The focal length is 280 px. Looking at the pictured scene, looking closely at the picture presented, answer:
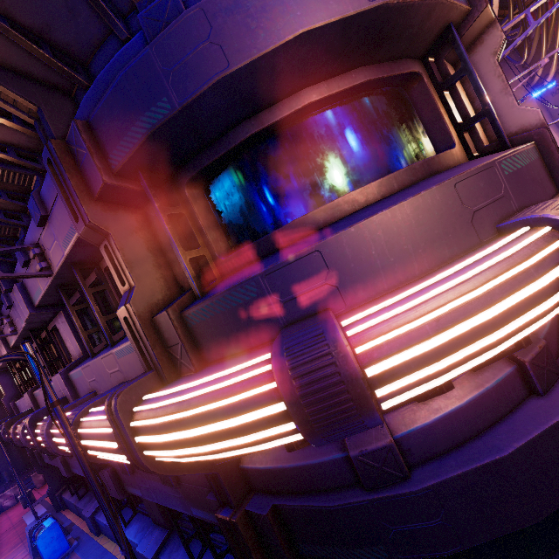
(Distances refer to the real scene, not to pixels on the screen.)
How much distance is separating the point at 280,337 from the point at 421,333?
1001mm

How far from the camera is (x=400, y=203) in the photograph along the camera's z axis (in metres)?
2.42

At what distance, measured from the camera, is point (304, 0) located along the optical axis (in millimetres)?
2406

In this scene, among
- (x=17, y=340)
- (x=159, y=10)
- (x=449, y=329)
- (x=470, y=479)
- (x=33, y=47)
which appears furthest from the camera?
(x=17, y=340)

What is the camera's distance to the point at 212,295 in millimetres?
2826

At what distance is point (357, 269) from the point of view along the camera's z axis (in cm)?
244

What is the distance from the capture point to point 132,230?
11.3ft

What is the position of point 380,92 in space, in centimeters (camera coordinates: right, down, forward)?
(120, -223, 332)

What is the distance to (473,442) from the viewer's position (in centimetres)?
268

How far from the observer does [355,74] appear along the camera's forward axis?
3010 mm

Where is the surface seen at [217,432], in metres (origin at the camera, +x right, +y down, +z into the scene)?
(-0.49, 1.21, 2.21)

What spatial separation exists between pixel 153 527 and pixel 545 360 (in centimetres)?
918

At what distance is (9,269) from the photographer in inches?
257

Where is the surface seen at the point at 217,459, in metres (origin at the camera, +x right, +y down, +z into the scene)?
(-0.61, 1.75, 2.72)

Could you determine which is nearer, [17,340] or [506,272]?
[506,272]

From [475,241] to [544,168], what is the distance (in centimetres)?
168

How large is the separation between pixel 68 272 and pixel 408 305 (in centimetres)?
571

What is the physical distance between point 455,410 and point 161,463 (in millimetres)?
2995

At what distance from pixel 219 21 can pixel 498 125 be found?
3.16m

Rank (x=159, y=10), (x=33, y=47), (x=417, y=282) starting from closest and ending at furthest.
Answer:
(x=417, y=282) < (x=159, y=10) < (x=33, y=47)

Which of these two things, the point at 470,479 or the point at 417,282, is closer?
the point at 417,282

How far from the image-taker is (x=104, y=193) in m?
3.14

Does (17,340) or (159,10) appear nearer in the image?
(159,10)
